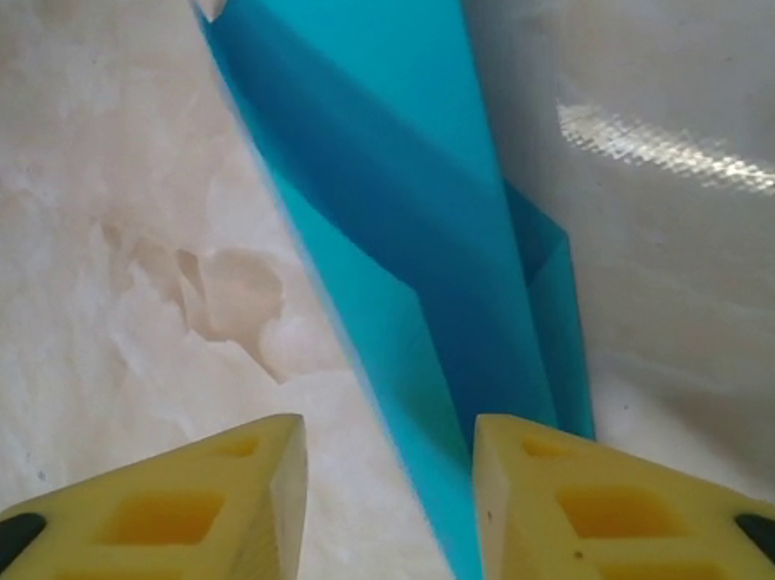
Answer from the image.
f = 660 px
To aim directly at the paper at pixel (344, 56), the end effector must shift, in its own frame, up.
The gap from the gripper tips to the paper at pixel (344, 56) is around 7.4 cm.
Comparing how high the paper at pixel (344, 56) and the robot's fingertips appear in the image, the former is higher.
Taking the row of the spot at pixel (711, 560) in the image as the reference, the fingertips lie above it.
